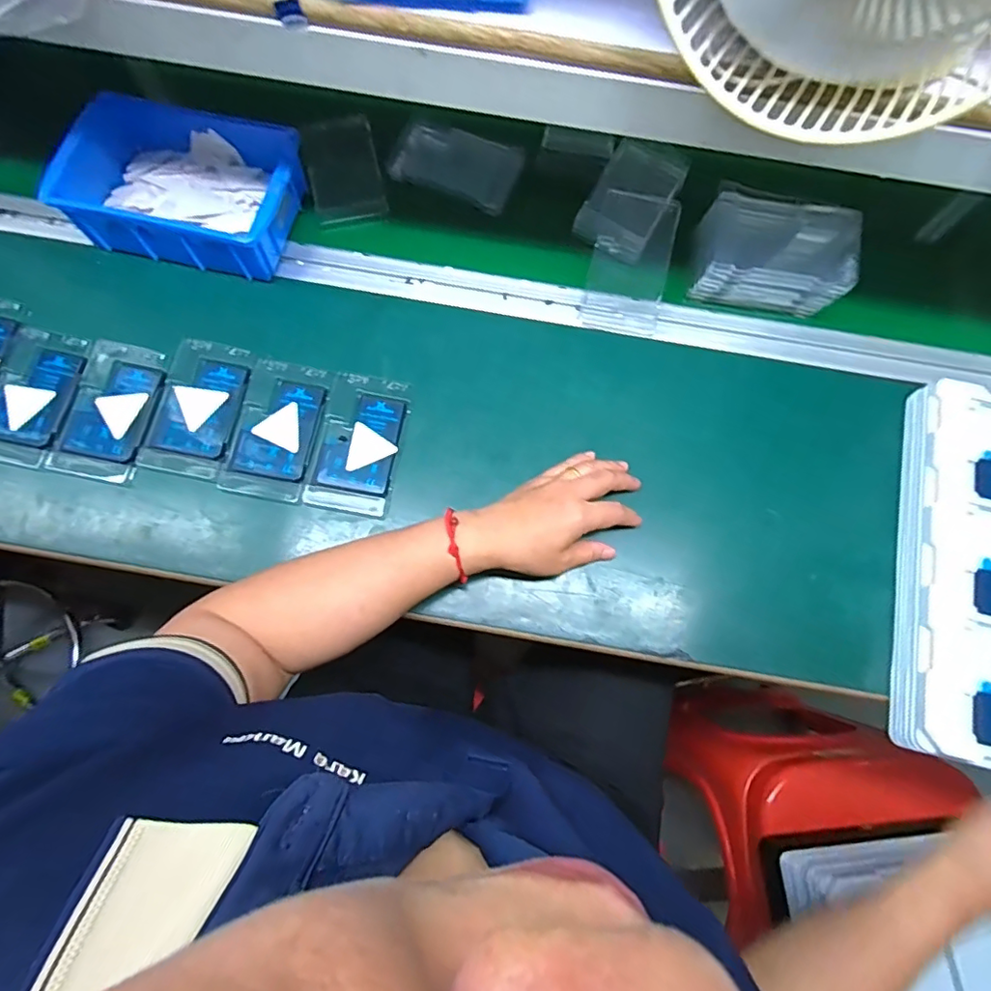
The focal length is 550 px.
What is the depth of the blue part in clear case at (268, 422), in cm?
50.5
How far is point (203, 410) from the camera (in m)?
0.499
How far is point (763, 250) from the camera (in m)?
0.489
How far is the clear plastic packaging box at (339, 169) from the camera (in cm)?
56.9
